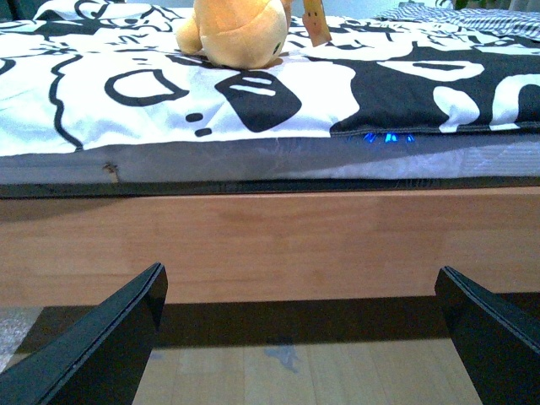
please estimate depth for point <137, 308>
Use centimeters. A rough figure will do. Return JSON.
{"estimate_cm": 8}
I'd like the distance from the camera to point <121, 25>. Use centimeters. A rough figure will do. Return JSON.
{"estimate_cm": 88}
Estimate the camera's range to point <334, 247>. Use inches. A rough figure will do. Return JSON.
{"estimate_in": 14}
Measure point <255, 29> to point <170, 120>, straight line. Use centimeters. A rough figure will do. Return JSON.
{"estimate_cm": 12}
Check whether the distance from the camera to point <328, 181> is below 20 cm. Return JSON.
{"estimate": false}
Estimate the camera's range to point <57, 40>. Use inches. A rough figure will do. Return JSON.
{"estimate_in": 22}
